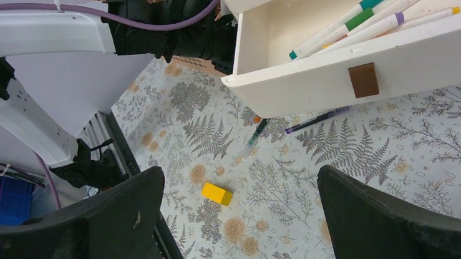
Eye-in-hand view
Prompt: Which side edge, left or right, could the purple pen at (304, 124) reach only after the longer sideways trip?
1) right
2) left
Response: 2) left

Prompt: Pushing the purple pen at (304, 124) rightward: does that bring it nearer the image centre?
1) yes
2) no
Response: 2) no

